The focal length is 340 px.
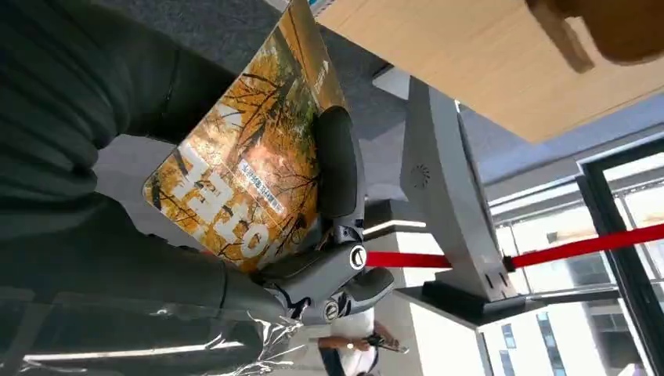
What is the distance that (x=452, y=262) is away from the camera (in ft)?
3.663

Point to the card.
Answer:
(250, 172)

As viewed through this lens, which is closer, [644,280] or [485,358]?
[644,280]

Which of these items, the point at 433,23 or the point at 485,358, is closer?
the point at 433,23

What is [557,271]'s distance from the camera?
10.117 feet

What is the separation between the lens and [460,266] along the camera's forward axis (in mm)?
1094

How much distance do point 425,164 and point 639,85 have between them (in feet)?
2.812

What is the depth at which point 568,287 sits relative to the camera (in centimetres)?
298.6

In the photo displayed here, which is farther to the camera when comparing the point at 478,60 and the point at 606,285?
the point at 606,285

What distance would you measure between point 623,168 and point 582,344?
59.58 inches

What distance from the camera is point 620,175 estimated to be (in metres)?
2.709

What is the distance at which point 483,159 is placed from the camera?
253.7 cm

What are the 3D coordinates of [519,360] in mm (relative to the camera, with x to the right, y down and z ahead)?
(1769, 1613, 3176)

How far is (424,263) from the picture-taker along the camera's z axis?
42.81 inches

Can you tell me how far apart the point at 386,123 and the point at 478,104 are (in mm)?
1479

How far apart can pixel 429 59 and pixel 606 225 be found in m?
3.226

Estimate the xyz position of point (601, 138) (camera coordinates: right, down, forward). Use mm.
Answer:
(1907, -370, 2376)

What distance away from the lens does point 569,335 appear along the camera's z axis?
115.43 inches
